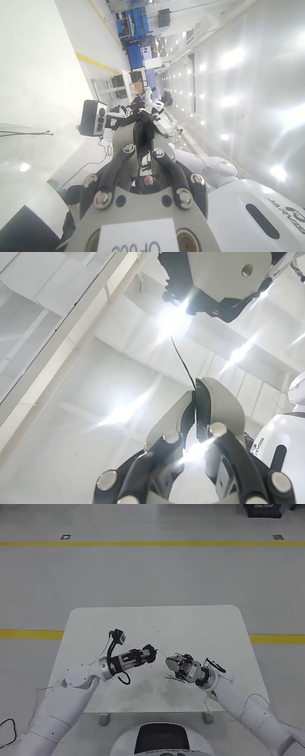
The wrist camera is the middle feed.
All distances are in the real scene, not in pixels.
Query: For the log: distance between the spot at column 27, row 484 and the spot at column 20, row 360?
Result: Straight line: 2.75 metres.
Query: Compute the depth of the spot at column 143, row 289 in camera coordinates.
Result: It's roughly 5.62 metres from the lens.
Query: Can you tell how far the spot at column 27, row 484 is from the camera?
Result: Around 4.42 metres.
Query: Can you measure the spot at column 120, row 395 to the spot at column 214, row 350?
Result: 3.05 metres or so.
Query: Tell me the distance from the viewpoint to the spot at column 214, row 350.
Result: I'd estimate 4.98 metres.
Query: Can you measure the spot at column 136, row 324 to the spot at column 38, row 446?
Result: approx 3.82 metres
